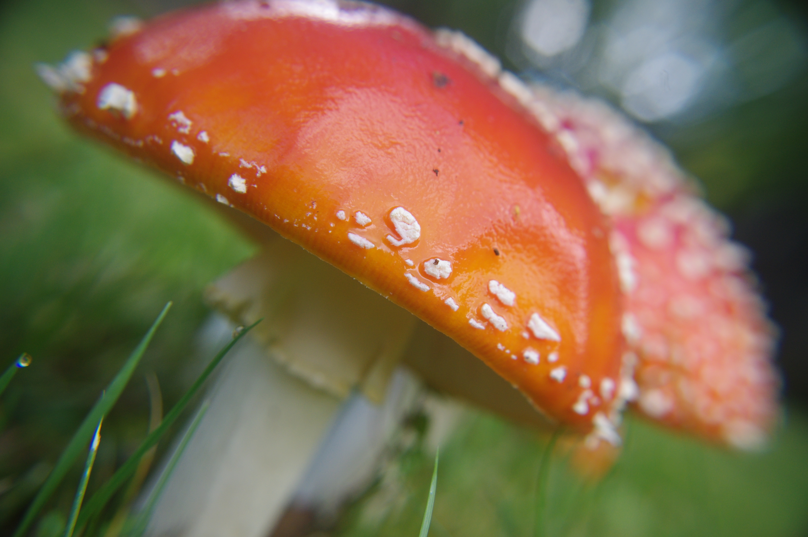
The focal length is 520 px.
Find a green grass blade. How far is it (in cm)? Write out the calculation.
Pixel: (152, 437)
Opposite edges: (79, 526), (259, 319)
Span in pixels = sqrt((259 - 79)**2 + (526 - 319)**2) = 274 px
True span ~ 4.5 cm
Depth = focal length * true span / span in pixels = 520 * 4.5 / 274 = 8.5 cm
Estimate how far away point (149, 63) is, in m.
0.096
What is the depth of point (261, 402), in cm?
12.4
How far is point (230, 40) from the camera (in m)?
0.097
